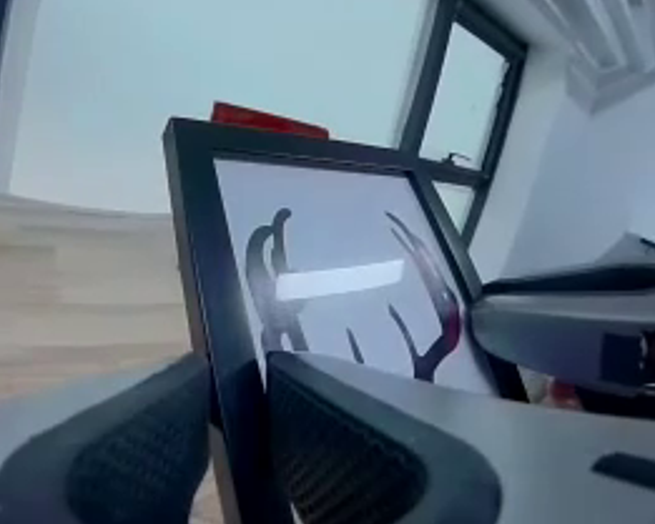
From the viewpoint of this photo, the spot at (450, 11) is 149 centimetres away.
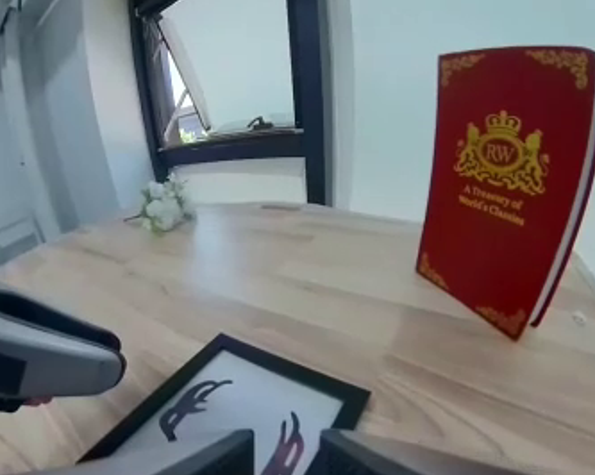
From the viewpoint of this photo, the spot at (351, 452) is 7 centimetres away.
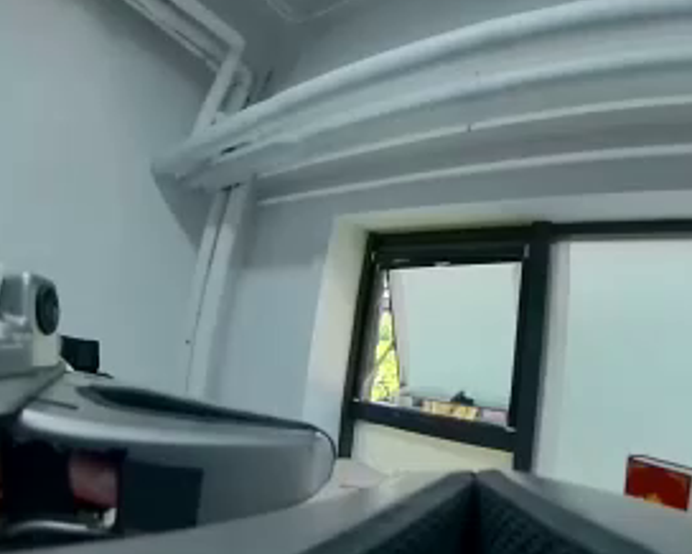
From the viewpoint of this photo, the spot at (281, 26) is 248 centimetres away.
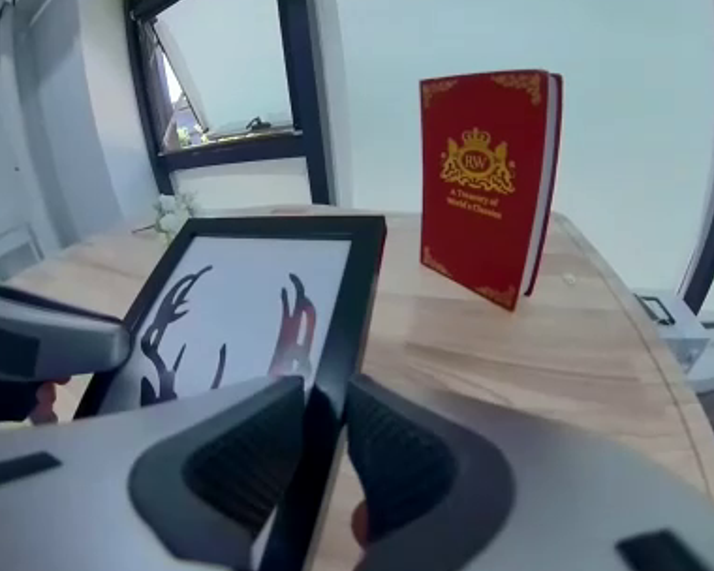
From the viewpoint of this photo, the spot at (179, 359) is 13 centimetres away.
